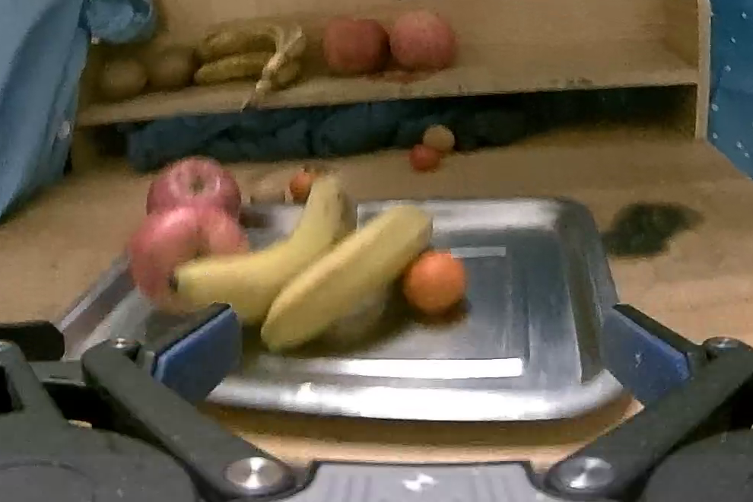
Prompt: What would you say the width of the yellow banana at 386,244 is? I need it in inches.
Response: 1.2 inches wide.

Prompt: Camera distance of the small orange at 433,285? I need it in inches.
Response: Its depth is about 10.9 inches.

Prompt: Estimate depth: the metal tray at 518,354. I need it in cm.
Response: 24.7 centimeters from the camera.

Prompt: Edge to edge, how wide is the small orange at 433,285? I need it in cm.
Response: About 3.3 centimeters across.

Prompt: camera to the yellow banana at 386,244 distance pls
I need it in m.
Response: Around 0.278 meters.

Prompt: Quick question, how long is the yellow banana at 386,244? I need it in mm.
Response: Maybe 110 millimeters.

